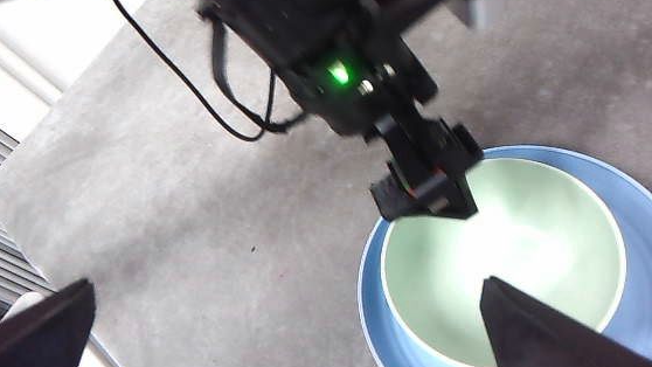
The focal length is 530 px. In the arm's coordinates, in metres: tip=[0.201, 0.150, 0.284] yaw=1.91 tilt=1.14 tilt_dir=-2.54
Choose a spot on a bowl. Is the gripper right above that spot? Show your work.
Bowl: pixel (511, 251)
Where the gripper would land: below the picture
Offset right in the picture ≈ 0.037 m
Offset up in the picture ≈ 0.137 m
Picture right, in the arm's axes = (cos(yaw), sin(yaw)) = (cos(1.91), sin(1.91)) = (-0.333, 0.943)
Picture up, in the arm's axes = (-sin(yaw), cos(yaw)) = (-0.943, -0.333)
Move = offset right × picture right + offset up × picture up = 0.037 × (-0.333, 0.943) + 0.137 × (-0.943, -0.333) = (-0.142, -0.011) m
Goal = tip + move = (0.201, 0.150) + (-0.142, -0.011) = (0.059, 0.139) m
Length of the move = √((-0.142)² + (-0.011)²) = 0.142 m
Lined up (within 0.02 m)? 0.142 ≥ 0.02, so no
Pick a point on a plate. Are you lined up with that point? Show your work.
Plate: pixel (395, 355)
Where the gripper would land: below the picture
Offset right in the picture ≈ -0.052 m
Offset up in the picture ≈ 0.076 m
Picture right, in the arm's axes = (cos(yaw), sin(yaw)) = (cos(1.91), sin(1.91)) = (-0.333, 0.943)
Picture up, in the arm's axes = (-sin(yaw), cos(yaw)) = (-0.943, -0.333)
Move = offset right × picture right + offset up × picture up = -0.052 × (-0.333, 0.943) + 0.076 × (-0.943, -0.333) = (-0.054, -0.074) m
Goal = tip + move = (0.201, 0.150) + (-0.054, -0.074) = (0.147, 0.076) m
Length of the move = √((-0.054)² + (-0.074)²) = 0.092 m
Lined up (within 0.02 m)? 0.092 ≥ 0.02, so no
